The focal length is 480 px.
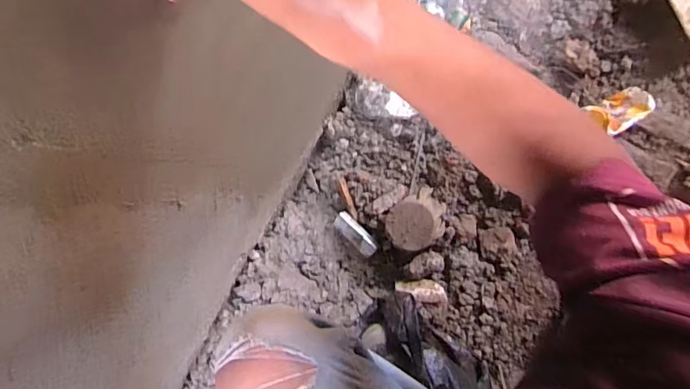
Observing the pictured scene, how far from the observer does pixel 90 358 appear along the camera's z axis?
0.459 metres

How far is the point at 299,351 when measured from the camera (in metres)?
0.431

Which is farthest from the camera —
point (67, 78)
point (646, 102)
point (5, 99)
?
point (646, 102)

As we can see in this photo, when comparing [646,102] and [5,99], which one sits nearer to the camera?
[5,99]

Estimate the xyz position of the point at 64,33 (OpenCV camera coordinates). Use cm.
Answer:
(-14.2, -8.2, 24.1)

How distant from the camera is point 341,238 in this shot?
32.65 inches

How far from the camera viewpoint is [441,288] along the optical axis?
767mm

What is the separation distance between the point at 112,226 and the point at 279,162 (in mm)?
301

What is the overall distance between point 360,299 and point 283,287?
0.131 m

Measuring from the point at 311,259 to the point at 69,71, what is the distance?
0.603 m

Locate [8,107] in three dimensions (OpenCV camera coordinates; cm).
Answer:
(-16.7, -4.3, 23.5)

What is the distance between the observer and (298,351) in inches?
16.97

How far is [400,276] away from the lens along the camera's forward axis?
79.3 centimetres

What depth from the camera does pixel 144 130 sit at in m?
0.344

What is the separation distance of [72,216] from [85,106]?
0.088 meters

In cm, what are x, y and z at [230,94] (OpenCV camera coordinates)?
(-10.5, -9.1, 43.8)

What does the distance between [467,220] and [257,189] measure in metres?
0.349

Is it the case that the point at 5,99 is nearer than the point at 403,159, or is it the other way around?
the point at 5,99

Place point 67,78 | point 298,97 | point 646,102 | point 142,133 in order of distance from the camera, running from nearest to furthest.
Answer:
1. point 67,78
2. point 142,133
3. point 298,97
4. point 646,102

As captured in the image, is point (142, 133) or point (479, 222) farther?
point (479, 222)

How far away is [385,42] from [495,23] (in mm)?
593

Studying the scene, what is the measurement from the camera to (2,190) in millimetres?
261

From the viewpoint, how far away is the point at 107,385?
532 millimetres
